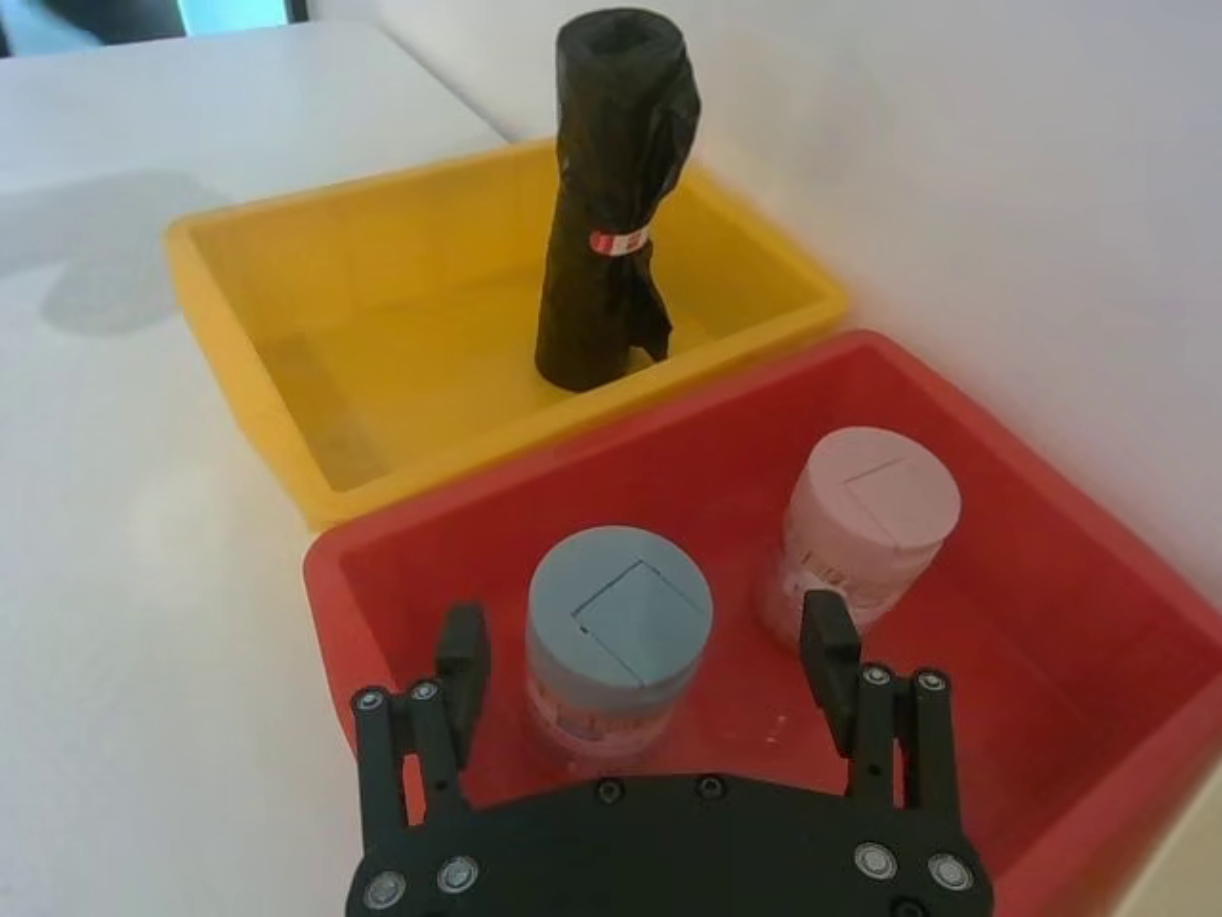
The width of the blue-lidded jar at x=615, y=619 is 5 cm.
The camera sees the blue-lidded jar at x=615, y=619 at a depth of 19 cm.
